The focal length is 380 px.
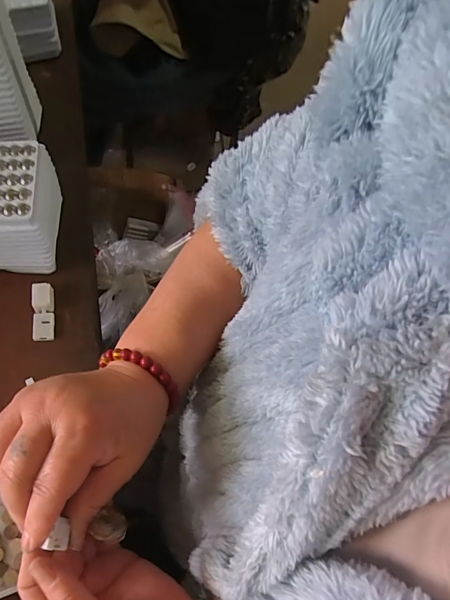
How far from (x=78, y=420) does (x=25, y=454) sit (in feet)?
0.105

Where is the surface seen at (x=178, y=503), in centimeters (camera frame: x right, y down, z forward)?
(-4.5, 19.7, 32.2)

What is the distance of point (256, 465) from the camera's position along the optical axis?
198 millimetres

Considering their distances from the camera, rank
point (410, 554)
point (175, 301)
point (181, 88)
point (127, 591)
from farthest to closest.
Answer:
point (181, 88) > point (175, 301) > point (127, 591) > point (410, 554)

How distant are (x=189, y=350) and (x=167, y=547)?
0.209 metres

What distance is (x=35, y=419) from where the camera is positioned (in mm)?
170

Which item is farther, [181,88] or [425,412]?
[181,88]

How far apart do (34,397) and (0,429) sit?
2.6 cm

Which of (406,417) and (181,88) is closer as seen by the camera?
(406,417)

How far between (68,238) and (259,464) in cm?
30.2

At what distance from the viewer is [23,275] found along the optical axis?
368 mm

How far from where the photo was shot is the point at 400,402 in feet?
0.435

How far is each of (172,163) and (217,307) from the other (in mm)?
1358

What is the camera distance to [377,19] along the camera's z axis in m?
0.171

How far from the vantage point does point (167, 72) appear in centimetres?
89.4

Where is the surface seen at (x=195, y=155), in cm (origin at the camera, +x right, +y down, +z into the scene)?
(-14.0, -47.7, 158.0)

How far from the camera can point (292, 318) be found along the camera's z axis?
0.736 ft

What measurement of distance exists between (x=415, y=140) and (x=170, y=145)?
1.476 meters

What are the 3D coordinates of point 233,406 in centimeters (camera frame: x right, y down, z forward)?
(0.3, 6.7, 22.3)

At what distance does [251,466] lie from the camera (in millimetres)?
201

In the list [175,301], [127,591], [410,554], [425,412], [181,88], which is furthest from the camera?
[181,88]

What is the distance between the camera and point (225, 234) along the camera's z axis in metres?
0.300
